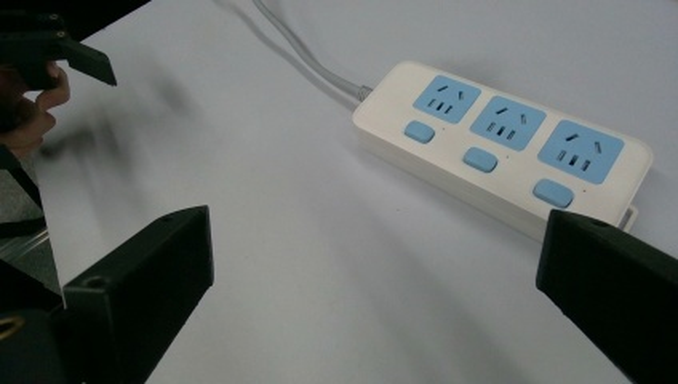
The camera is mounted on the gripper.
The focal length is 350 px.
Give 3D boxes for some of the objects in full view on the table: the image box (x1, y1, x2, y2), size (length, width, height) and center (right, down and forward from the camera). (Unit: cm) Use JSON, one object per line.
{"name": "white power strip", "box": [353, 62, 652, 242], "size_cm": [16.9, 7.2, 3.1], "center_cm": [9.3, -2.6, 22.1]}

